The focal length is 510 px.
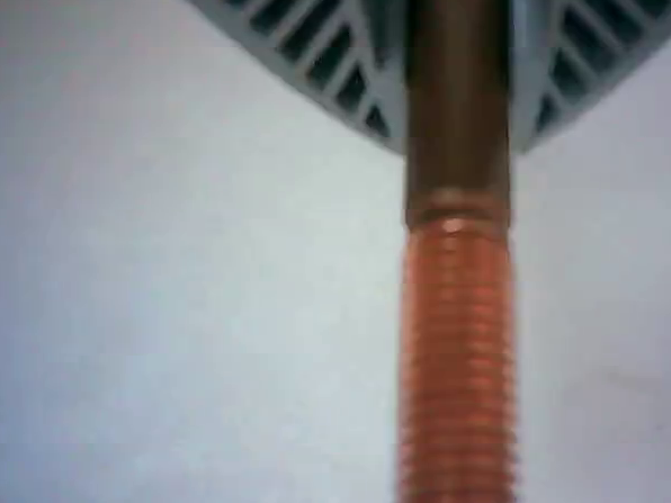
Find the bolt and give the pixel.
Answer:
[456, 358]

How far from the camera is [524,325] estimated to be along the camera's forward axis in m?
0.197

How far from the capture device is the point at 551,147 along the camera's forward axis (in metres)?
0.166

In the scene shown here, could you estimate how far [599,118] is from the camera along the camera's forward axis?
0.531ft

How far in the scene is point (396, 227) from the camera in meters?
0.181
